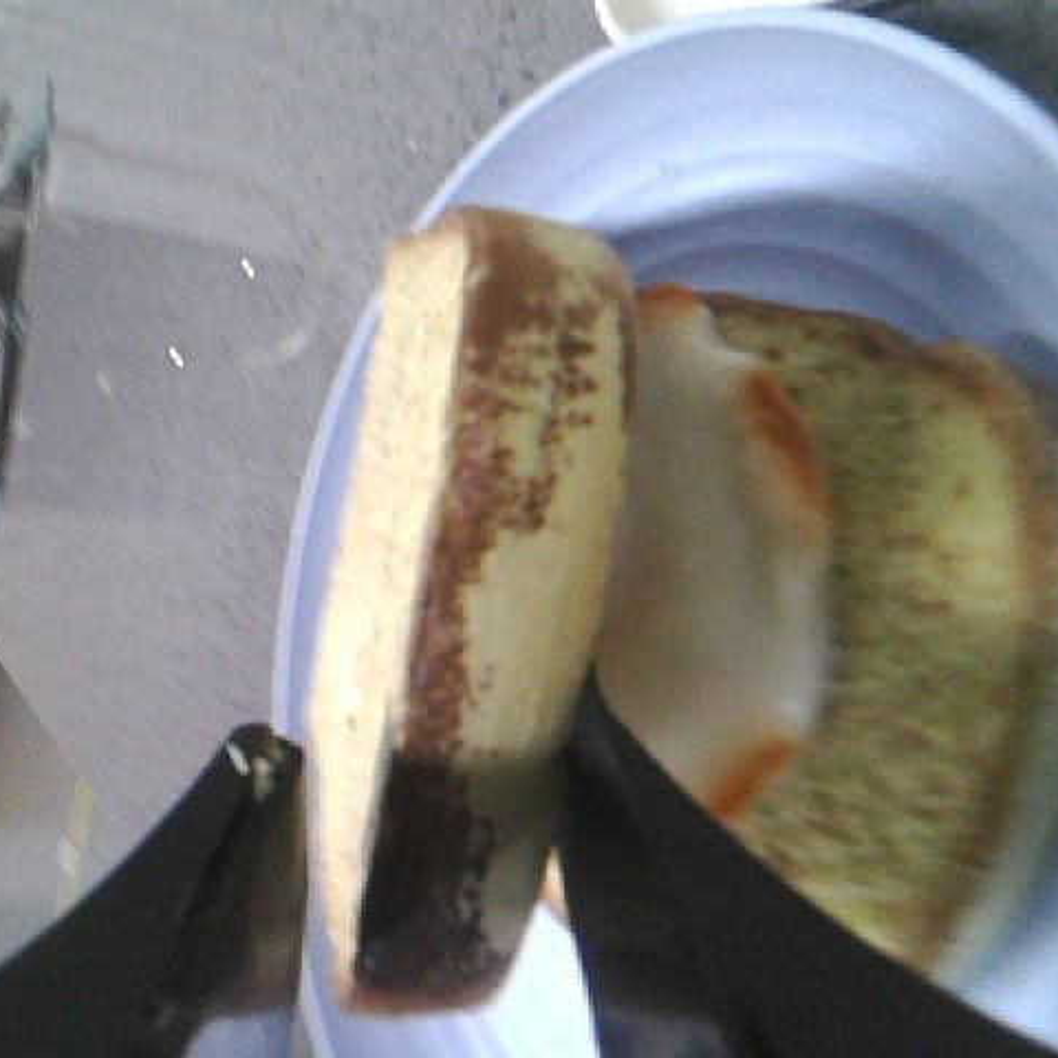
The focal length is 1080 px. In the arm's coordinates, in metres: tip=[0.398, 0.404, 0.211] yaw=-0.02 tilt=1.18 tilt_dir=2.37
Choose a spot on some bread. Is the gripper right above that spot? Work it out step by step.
Bread: at (461, 611)
Going straight down, the gripper lands at: (430, 801)
Error right in the image ~ 0.021 m
Error up in the image ~ 0.016 m
Image right, in the arm's axes = (cos(yaw), sin(yaw)) = (cos(-0.02), sin(-0.02)) = (1.000, -0.020)
Image up, in the arm's axes = (-sin(yaw), cos(yaw)) = (0.020, 1.000)
Move = error right * image right + error up * image up = 0.021 * (1.000, -0.020) + 0.016 * (0.020, 1.000) = (0.021, 0.016) m
New position = tip + move = (0.398, 0.404) + (0.021, 0.016) = (0.419, 0.420) m
Distance to move = sqrt(0.021**2 + 0.016**2) = 0.026 m
Lined up (within 0.02 m)? 0.026 >= 0.02, so no
